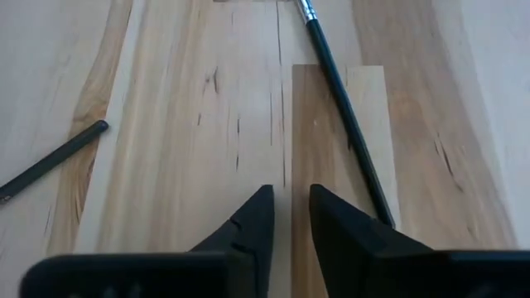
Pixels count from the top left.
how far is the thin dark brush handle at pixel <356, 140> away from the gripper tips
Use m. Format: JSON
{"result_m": 0.035}
